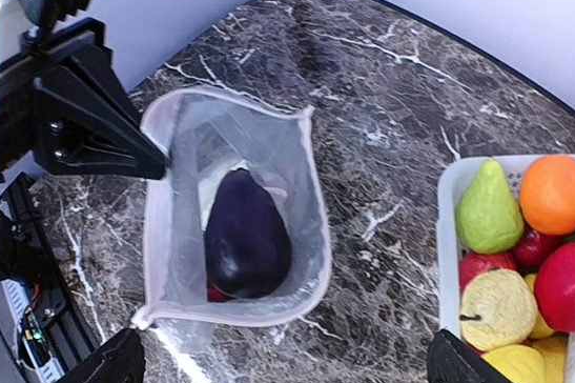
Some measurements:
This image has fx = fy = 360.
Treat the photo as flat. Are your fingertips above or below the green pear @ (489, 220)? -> The fingertips appear below the green pear @ (489, 220) in the photo.
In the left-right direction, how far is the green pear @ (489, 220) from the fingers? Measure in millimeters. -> It comes to 179 mm to the right.
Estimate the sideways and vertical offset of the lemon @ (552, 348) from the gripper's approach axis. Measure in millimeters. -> Shift 258 mm to the right and 176 mm down.
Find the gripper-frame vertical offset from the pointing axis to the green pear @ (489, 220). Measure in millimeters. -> It's 73 mm down.
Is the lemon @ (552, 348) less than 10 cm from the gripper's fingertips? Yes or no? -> No
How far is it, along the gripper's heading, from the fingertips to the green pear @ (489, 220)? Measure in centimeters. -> Approximately 17.3 cm.
